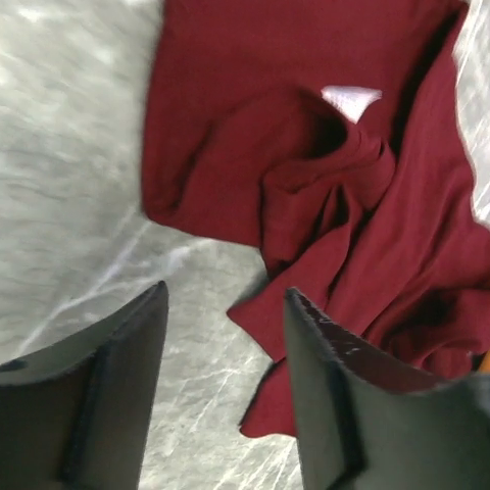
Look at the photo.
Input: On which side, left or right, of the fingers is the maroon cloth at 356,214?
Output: right
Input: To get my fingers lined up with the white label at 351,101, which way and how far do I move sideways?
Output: right: 3.1 inches
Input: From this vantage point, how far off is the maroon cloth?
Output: approximately 11.1 inches
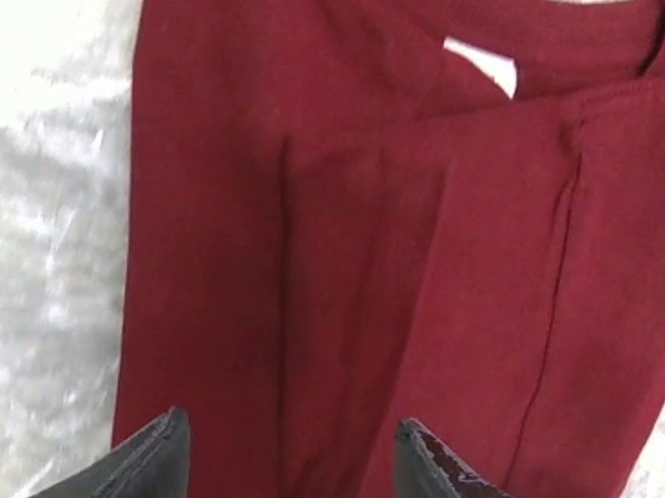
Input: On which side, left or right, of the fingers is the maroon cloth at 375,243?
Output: right
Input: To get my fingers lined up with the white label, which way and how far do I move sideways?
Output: right: 2.8 inches
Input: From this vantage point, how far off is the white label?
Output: approximately 10.5 inches
